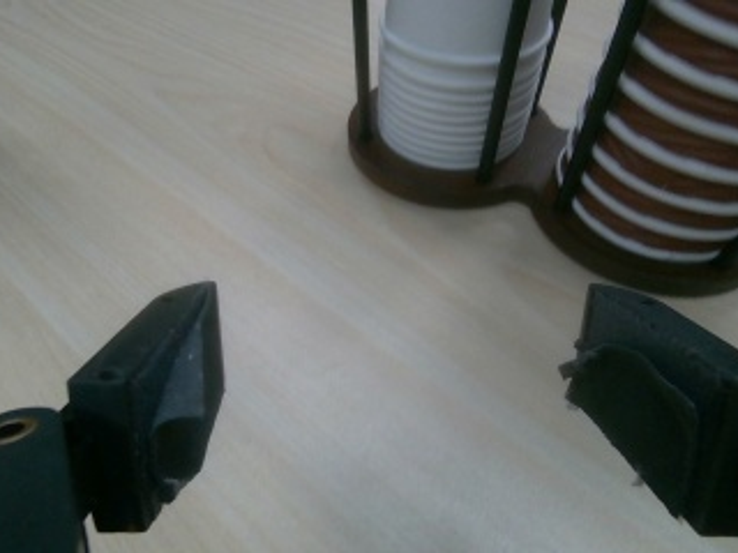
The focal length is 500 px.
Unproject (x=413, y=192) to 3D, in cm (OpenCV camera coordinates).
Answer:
(2.1, -4.0, 24.0)

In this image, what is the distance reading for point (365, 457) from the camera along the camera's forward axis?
0.168m

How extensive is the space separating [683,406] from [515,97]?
17.7 centimetres

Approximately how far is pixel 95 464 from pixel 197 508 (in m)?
0.107

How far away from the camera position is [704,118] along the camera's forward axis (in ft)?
0.531

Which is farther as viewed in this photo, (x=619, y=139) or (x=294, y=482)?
(x=619, y=139)

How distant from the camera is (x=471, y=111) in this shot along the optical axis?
0.217 metres

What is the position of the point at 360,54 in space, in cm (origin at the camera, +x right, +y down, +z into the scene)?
(-0.4, -9.9, 22.1)

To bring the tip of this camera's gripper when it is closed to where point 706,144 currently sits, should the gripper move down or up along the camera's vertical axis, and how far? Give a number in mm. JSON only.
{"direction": "up", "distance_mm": 50}

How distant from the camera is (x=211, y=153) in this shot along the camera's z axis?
0.273 m

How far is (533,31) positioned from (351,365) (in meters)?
0.151

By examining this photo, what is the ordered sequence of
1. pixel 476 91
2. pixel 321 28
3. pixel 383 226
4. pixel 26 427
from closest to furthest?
pixel 26 427, pixel 476 91, pixel 383 226, pixel 321 28

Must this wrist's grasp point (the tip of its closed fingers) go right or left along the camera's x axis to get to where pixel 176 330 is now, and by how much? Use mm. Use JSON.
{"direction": "left", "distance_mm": 35}

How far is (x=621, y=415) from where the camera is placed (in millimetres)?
85

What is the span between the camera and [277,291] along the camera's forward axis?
213 mm

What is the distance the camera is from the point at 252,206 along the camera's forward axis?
246mm

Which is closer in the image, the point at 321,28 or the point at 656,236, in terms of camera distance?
the point at 656,236

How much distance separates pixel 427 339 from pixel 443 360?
0.011 m

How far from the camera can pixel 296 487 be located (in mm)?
162

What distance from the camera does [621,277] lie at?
210mm

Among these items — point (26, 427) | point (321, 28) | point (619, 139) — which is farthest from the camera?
point (321, 28)

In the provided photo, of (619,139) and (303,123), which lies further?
(303,123)

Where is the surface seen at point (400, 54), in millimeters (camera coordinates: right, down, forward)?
(13, -96, 215)

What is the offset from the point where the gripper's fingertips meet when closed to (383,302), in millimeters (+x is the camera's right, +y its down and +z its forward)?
(1, 4, 96)

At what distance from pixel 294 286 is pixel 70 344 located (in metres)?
0.092

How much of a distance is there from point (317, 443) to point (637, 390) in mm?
115

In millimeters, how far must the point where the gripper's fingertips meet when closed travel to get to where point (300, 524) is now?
86
